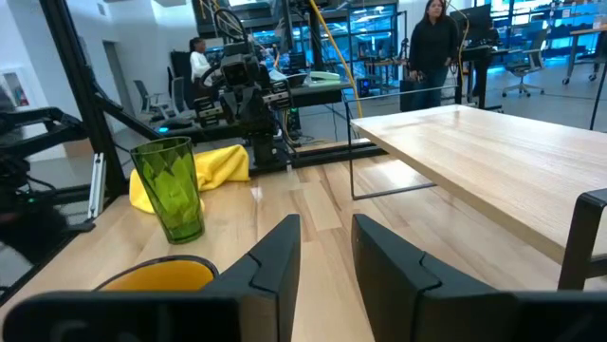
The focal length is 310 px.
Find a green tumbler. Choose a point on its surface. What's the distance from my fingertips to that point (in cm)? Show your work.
Where the fingertips would meet: pixel (331, 226), depth ≈ 10.9 cm
Green tumbler: pixel (163, 158), depth ≈ 44.5 cm
Forward = object depth - fingertip depth = 44.5 - 10.9 = 33.6 cm
Right of the fingertips ≈ -20.9 cm
Down from the fingertips ≈ -4.0 cm
Straight-line distance = √(forward² + right² + down²) = √(33.6² + (-20.9)² + (-4.0)²) = 39.8 cm
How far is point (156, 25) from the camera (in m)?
4.70
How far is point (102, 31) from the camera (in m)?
4.59
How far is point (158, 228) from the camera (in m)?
0.55
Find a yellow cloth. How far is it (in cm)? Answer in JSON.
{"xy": [222, 164], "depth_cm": 70.9}
